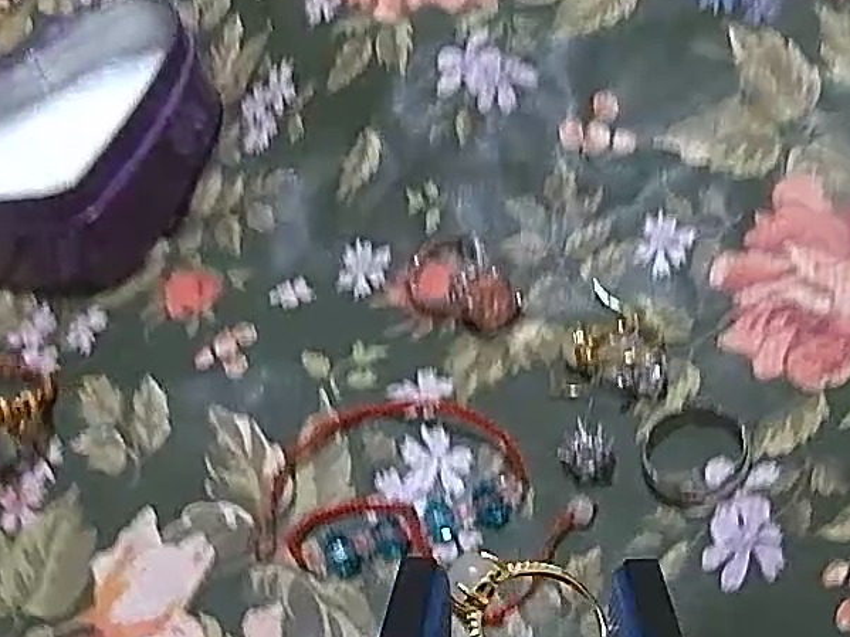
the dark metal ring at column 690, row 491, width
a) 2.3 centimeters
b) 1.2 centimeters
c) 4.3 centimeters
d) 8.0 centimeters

a) 2.3 centimeters

